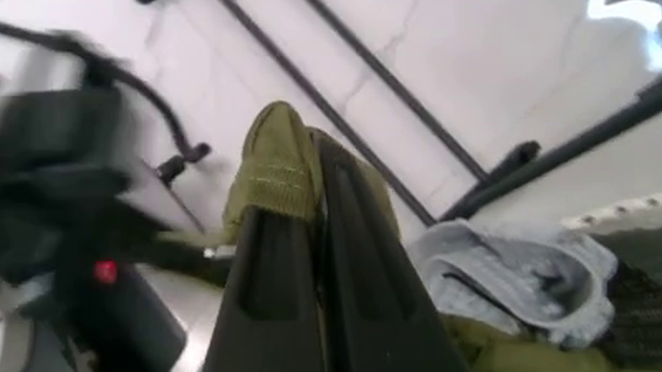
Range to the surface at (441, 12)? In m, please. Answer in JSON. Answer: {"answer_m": 1.171}
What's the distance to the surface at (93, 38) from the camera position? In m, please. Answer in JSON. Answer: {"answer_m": 0.970}
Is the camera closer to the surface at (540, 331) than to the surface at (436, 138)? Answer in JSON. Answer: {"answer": true}
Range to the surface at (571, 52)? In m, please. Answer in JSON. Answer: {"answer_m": 1.203}
